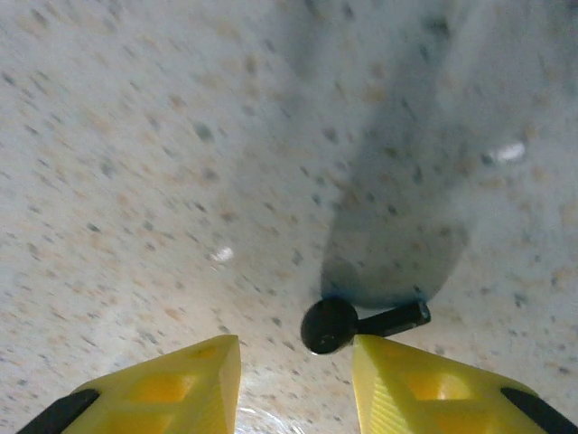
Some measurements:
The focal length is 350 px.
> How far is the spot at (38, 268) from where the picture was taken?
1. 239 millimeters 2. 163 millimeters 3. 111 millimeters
3
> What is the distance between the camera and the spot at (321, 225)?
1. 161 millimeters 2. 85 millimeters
2
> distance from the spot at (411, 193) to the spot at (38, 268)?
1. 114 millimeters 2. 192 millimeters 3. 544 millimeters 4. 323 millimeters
1
